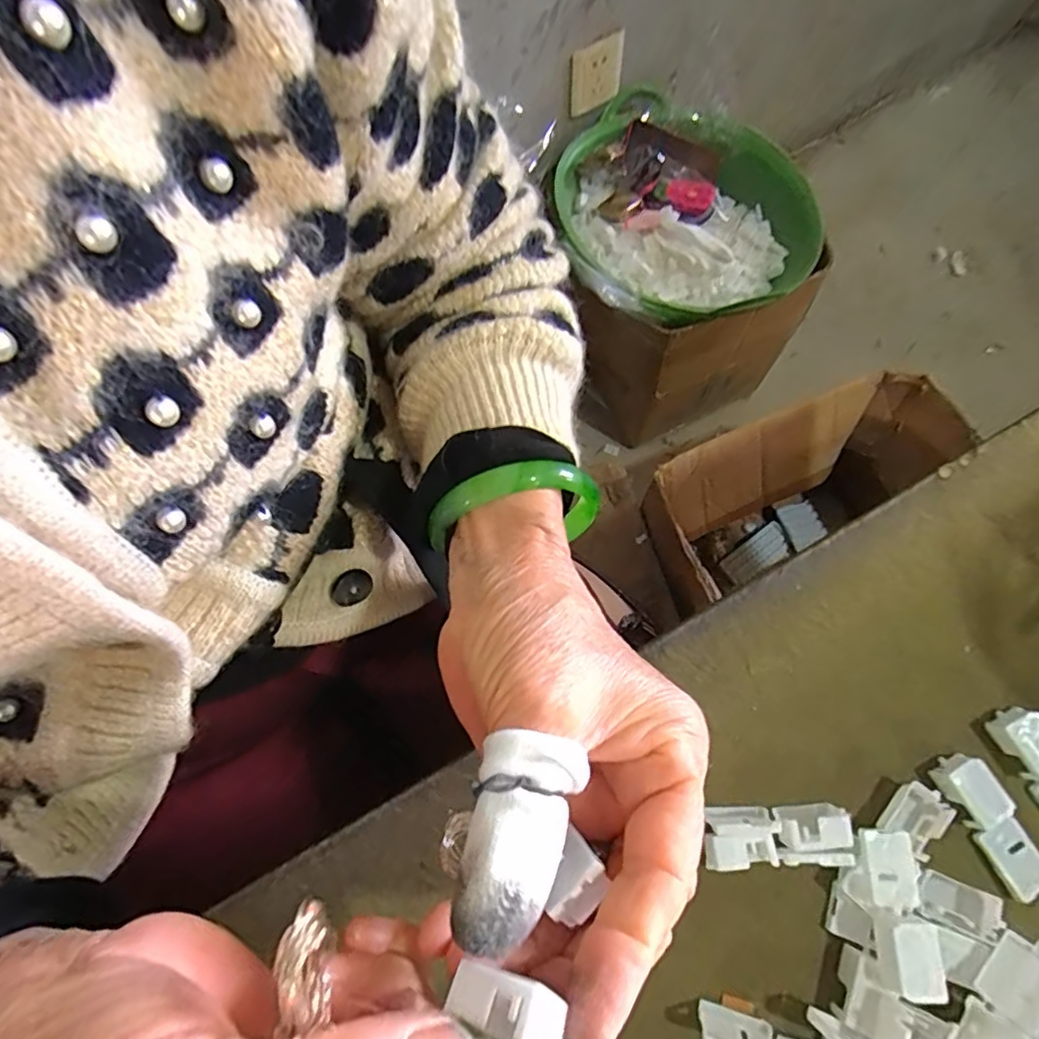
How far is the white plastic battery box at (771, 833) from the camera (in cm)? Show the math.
Edge pixels: (705, 840), (854, 835)
Physical size ~ 6.1 cm
Size in the image = sqrt((854 - 705)**2 + (840 - 835)**2) = 149 px
Focal length ~ 580 px
Distance from the camera = focal length * physical size / size in the image = 580 * 6.1 / 149 = 23.7 cm
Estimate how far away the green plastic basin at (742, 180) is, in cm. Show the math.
Edge pixels: (554, 206), (818, 206)
Physical size ~ 39.5 cm
Size in the image = 818 - 554 = 264 px
Distance from the camera = focal length * physical size / size in the image = 580 * 39.5 / 264 = 86.8 cm
